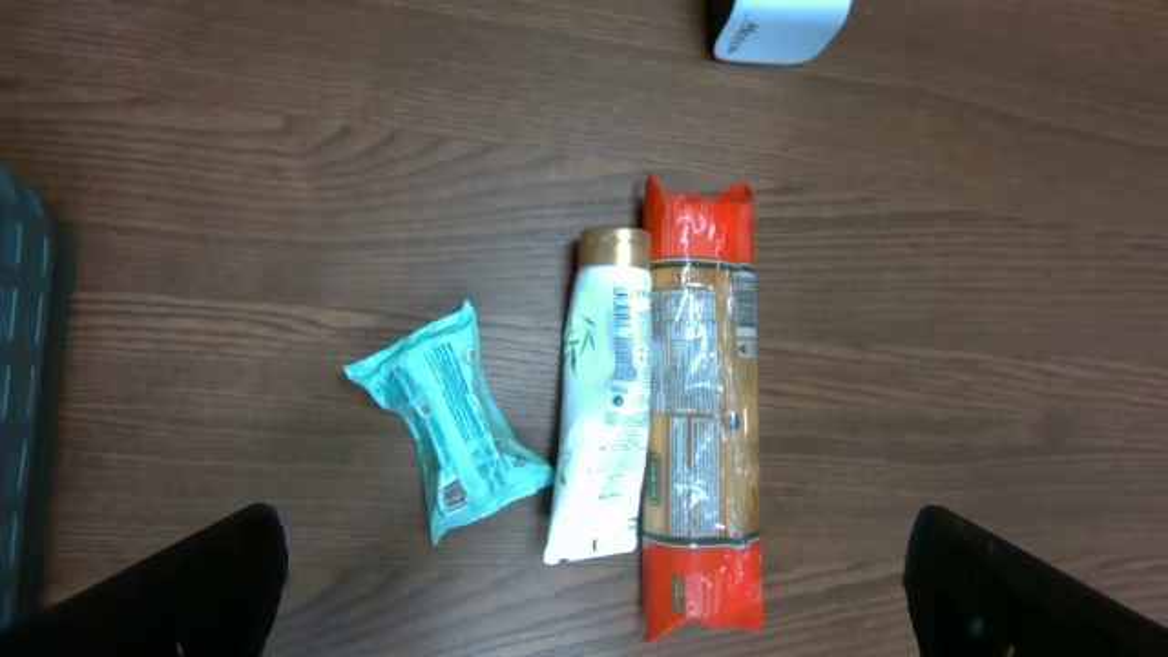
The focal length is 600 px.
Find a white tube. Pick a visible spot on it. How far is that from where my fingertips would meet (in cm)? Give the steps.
Where the fingertips would meet: pixel (580, 539), depth ≈ 9.5 cm
White tube: pixel (610, 318), depth ≈ 37.2 cm
Ahead = object depth - fingertip depth = 37.2 - 9.5 = 27.7 cm
Right of the fingertips ≈ 1.6 cm
Down from the fingertips ≈ -4.1 cm
Straight-line distance = sqrt(ahead^2 + right^2 + down^2) = sqrt(27.7^2 + 1.6^2 + (-4.1)^2) = 28.0 cm
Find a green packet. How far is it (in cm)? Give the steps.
Position in the image: (424, 376)
Edges: (408, 338), (496, 510)
Apparent size = sqrt((496 - 408)^2 + (510 - 338)^2) = 193 px
True size ≈ 12.0 cm
Distance = focal length * true size / apparent size = 600 * 12.0 / 193 = 37.3 cm
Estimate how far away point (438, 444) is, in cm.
35.0
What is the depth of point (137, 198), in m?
0.357
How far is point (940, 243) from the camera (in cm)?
48.5
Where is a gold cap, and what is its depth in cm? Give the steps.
Position in the image: (614, 245)
Edges: (579, 246), (648, 248)
Apparent size = sqrt((648 - 579)^2 + (248 - 246)^2) = 69 px
True size ≈ 4.5 cm
Distance = focal length * true size / apparent size = 600 * 4.5 / 69 = 39.1 cm
